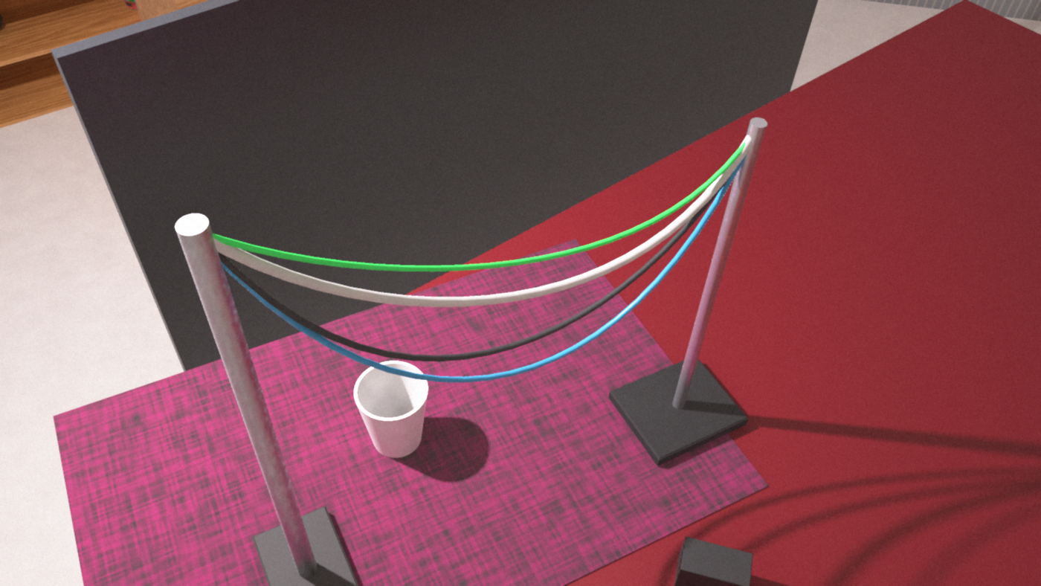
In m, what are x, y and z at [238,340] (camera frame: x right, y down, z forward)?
(-0.181, 0.030, 0.558)

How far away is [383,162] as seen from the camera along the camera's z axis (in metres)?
1.342

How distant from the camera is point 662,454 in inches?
35.82

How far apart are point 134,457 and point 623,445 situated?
51.3 centimetres

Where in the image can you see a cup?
[392,403]

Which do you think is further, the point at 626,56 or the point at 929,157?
the point at 626,56

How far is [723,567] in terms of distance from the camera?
801mm

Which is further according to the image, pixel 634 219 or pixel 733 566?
pixel 634 219

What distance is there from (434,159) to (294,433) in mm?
614

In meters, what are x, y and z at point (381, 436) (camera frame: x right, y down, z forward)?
(-0.140, 0.144, 0.875)

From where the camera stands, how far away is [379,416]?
3.046 feet

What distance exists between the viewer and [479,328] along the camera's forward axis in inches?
40.85

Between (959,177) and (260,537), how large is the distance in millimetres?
1064

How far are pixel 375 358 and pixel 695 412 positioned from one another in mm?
366

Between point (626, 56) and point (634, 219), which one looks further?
point (626, 56)

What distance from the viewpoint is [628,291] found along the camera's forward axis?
108.8 cm

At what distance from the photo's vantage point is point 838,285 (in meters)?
1.107

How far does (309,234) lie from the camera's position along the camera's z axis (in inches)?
52.56
